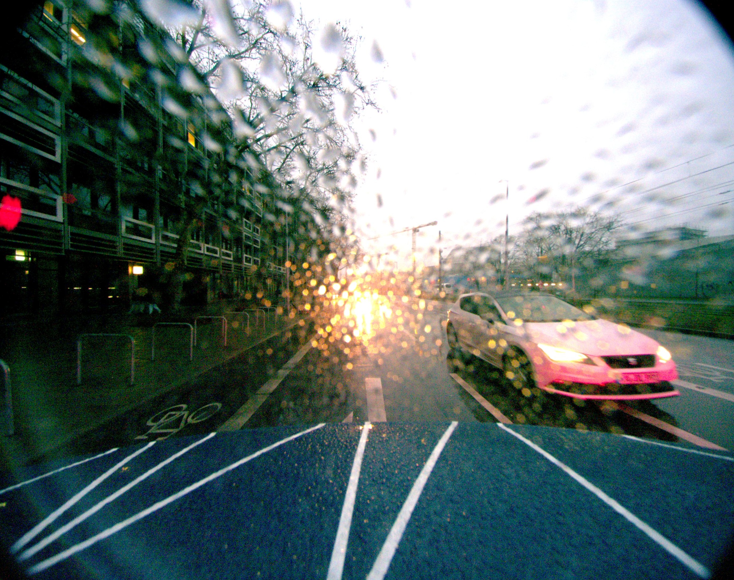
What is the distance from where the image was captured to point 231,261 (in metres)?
25.9

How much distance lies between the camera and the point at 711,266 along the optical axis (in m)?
30.7

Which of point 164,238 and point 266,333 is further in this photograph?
point 164,238

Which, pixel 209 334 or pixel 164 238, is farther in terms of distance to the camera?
pixel 164 238

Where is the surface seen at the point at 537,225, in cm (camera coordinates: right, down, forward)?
(3720, -1476, 5679)

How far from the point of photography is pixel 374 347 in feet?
24.8

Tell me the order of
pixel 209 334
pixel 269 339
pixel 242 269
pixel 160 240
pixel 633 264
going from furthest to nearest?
pixel 633 264 > pixel 242 269 > pixel 160 240 > pixel 209 334 > pixel 269 339

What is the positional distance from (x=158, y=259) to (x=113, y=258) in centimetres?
201

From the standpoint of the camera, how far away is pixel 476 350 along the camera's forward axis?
4.95 metres

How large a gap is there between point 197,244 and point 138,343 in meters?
14.6

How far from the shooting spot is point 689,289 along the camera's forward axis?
3277cm

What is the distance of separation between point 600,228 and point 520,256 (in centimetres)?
2168

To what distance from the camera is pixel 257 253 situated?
35.9 m

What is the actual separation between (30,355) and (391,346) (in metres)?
9.41

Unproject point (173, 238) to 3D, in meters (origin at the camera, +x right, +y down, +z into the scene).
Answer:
(-14.73, -4.07, 19.45)

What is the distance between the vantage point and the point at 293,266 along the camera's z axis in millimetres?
53143

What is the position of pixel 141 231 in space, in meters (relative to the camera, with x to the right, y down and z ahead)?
(-14.35, -3.86, 16.31)

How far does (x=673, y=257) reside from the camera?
34.5m

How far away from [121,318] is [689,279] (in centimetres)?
5772

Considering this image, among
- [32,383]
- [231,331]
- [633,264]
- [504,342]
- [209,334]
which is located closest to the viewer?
[504,342]

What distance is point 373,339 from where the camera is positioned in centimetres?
858

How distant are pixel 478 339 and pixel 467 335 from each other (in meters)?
0.44

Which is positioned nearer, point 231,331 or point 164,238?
point 231,331
